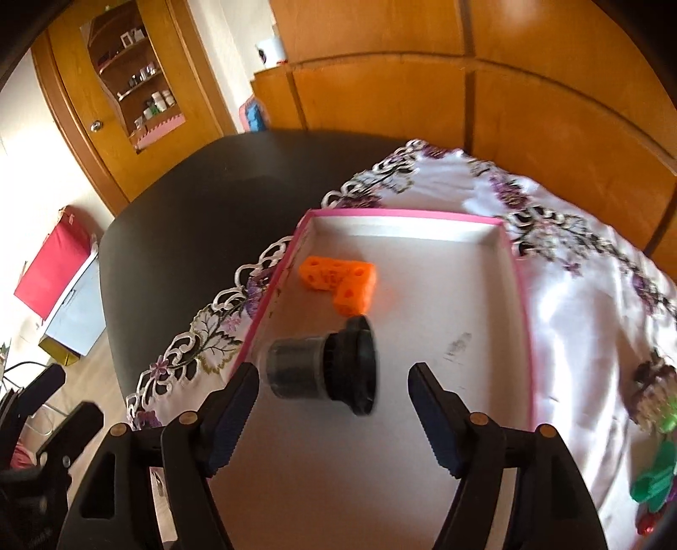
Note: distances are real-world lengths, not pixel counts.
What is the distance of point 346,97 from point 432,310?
0.451 metres

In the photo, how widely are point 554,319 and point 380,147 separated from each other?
0.359 m

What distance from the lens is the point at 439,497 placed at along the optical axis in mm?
111

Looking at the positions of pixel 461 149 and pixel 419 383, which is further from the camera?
pixel 461 149

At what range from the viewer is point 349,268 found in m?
0.199

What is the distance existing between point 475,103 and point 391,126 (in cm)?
17.3

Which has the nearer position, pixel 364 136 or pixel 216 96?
pixel 364 136

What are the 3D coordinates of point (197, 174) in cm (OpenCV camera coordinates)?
(-31.8, -28.6, 50.5)

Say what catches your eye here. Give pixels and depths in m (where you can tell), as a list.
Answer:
- pink-rimmed white box (405,214): 0.219 m
- embroidered floral cloth (571,270)

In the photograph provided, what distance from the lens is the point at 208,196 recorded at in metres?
0.401

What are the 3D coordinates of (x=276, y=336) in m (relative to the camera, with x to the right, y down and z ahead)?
(-0.045, 0.032, 0.200)

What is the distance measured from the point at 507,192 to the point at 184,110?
1805 millimetres

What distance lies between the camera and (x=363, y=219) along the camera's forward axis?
0.770 feet

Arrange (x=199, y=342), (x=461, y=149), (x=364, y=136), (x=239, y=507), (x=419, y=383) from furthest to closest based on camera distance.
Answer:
(x=364, y=136) → (x=461, y=149) → (x=199, y=342) → (x=239, y=507) → (x=419, y=383)

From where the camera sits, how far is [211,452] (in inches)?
2.41

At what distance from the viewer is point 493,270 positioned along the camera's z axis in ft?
0.628

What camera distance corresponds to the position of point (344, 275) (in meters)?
0.198

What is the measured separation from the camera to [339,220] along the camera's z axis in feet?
0.792
